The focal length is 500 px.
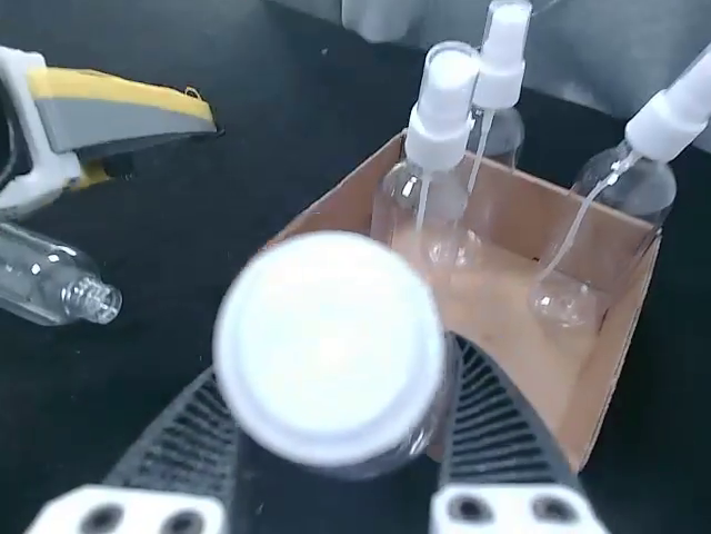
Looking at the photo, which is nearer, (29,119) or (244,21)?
(29,119)

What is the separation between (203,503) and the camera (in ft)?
0.251

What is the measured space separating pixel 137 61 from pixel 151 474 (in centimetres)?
42.5

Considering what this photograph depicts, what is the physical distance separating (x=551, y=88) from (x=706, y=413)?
288 millimetres

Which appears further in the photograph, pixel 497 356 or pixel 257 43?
pixel 257 43

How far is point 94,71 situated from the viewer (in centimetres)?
41.5

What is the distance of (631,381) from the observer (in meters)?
0.251

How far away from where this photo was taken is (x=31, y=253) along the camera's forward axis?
0.242m

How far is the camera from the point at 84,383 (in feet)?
0.777

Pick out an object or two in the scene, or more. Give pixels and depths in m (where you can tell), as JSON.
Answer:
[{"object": "uncapped bottle", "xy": [49, 286], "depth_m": 0.238}, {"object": "round white cap", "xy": [329, 346]}]

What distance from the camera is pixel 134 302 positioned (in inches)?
10.55

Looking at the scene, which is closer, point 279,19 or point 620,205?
point 620,205

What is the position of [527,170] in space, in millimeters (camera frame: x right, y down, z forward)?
(124, -63, 354)

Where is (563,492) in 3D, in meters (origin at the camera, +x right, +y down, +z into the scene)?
(0.034, 0.036, 0.080)

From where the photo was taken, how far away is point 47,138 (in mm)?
148

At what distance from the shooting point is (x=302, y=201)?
0.323m

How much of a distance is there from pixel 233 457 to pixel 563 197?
0.775ft

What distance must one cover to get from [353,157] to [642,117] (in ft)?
0.627
